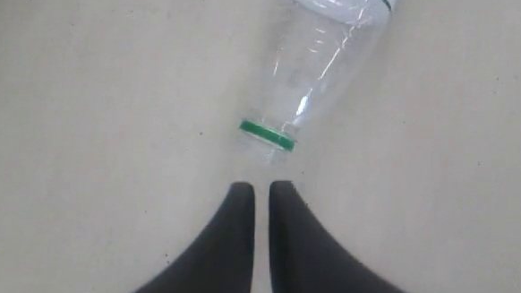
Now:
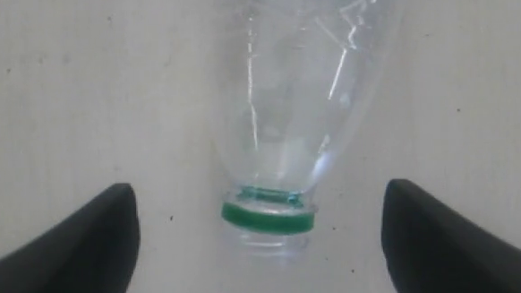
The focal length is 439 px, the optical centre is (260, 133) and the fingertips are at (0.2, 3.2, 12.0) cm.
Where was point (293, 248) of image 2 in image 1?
[276, 156]
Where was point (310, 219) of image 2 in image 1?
[291, 144]
